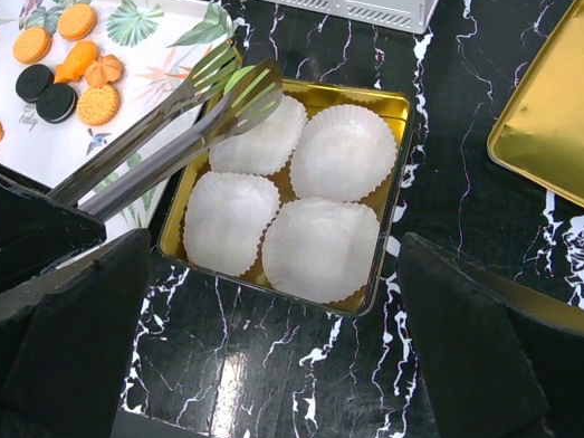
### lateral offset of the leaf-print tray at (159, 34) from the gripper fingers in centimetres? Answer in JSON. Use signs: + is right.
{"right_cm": -12}

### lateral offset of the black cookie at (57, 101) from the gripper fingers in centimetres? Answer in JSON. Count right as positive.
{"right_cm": -23}

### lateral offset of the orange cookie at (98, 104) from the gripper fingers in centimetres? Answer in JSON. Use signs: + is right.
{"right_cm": -18}

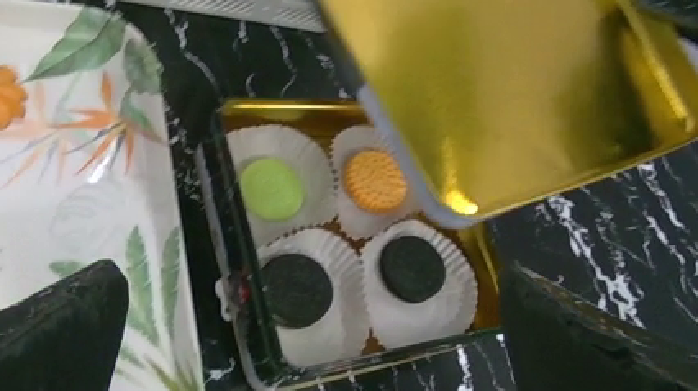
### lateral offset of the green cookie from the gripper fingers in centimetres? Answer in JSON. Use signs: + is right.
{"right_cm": -3}

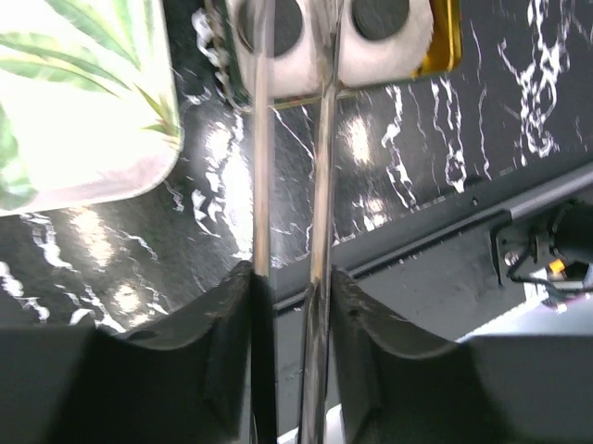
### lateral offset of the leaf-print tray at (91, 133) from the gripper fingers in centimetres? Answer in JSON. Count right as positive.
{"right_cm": -14}

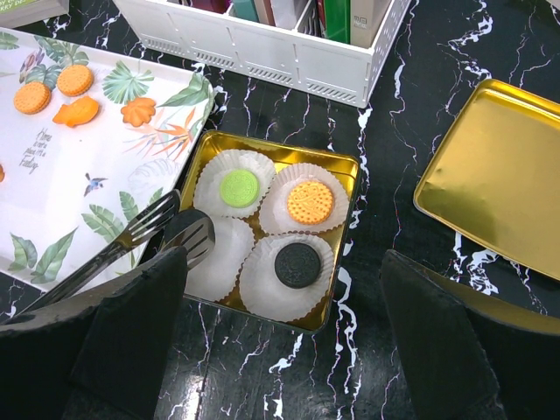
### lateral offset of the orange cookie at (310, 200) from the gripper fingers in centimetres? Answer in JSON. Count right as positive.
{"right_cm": 3}

